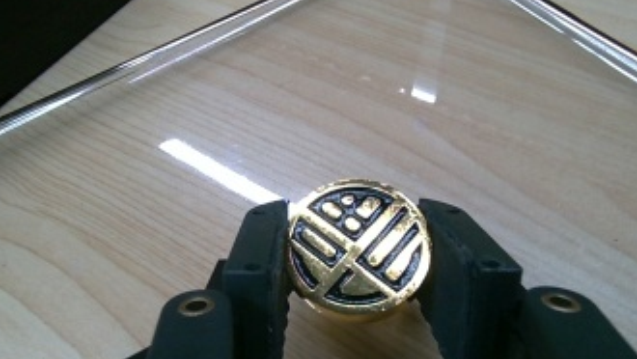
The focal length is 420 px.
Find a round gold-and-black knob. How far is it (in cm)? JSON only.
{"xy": [358, 251], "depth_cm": 8.0}
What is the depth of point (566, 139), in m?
0.14
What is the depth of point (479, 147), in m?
0.14
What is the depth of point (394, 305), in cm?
7.4
